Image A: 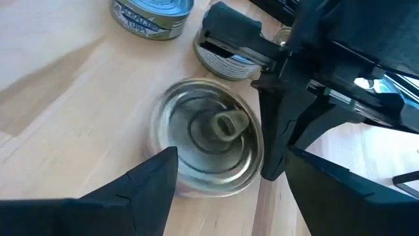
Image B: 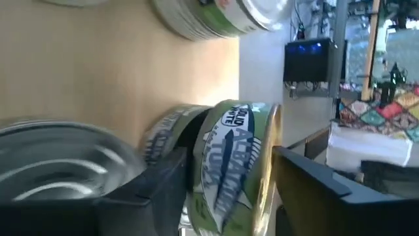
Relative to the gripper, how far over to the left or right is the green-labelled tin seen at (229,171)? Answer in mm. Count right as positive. -4
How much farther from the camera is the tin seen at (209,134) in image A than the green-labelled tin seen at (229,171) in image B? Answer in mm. 71
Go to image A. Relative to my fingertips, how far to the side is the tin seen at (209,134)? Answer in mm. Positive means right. -13
